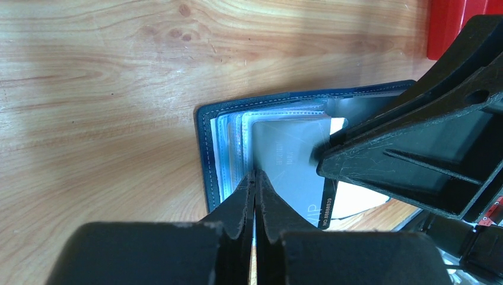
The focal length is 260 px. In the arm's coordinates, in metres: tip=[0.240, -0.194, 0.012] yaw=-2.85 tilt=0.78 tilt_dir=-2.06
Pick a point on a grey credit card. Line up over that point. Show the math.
Grey credit card: pixel (287, 139)
Spot straight below the gripper: (238, 164)
Gap right in the picture ≈ 0.019 m
Gap up in the picture ≈ 0.020 m
Picture right, in the arm's axes = (cos(yaw), sin(yaw)) = (cos(-2.85), sin(-2.85)) = (-0.958, -0.287)
Picture up, in the arm's axes = (-sin(yaw), cos(yaw)) = (0.287, -0.958)
Move = gap right · picture right + gap up · picture up = 0.019 · (-0.958, -0.287) + 0.020 · (0.287, -0.958) = (-0.012, -0.025) m
New position = tip + move = (0.240, -0.194) + (-0.012, -0.025) = (0.228, -0.219) m
Distance to move = √((-0.012)² + (-0.025)²) = 0.028 m
Lined up before the move (within 0.02 m)? 0.028 ≥ 0.02, so no
